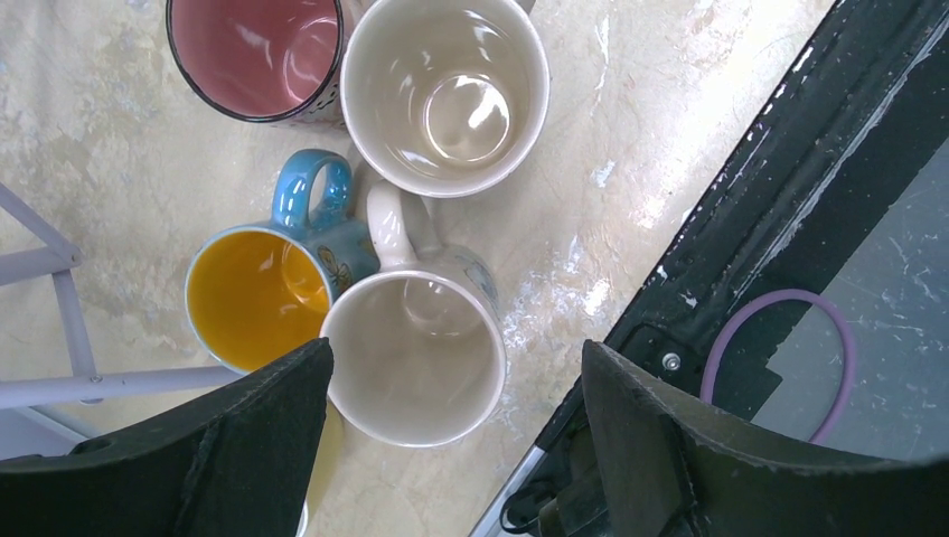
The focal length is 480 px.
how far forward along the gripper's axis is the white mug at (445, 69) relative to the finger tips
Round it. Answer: approximately 9 inches
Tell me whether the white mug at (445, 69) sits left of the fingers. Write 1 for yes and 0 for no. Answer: 1
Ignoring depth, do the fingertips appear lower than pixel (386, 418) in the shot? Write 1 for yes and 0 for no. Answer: 0
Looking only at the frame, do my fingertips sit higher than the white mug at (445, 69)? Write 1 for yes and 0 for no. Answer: 0
